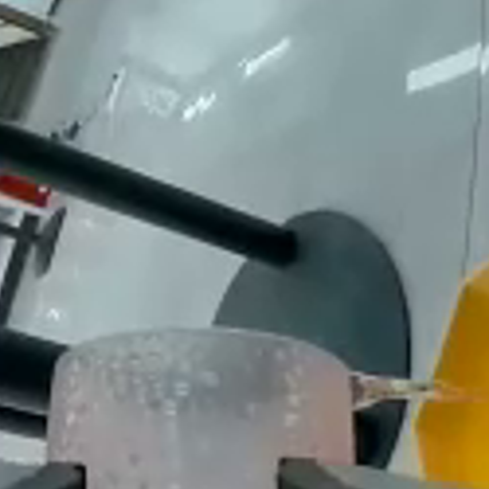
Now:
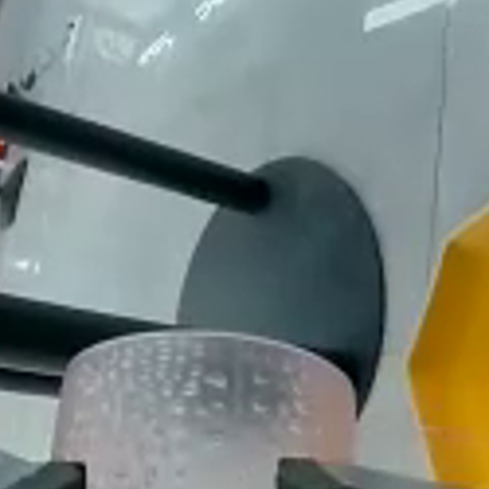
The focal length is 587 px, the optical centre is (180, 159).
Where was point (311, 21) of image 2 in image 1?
[351, 78]
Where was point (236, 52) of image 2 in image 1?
[272, 105]
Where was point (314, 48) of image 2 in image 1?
[348, 101]
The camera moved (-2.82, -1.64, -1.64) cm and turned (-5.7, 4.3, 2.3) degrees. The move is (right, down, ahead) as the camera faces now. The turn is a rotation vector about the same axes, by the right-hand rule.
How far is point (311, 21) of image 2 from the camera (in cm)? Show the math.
In image 1: (351, 78)
Lens distortion: small
Corrected for the turn = (351, 78) rotated by (5.7, -4.3, -2.3) degrees = (302, 14)
Shift in x = 302 - 311 = -9 px, too small to triangulate
Estimated depth ≈ 112.4 cm
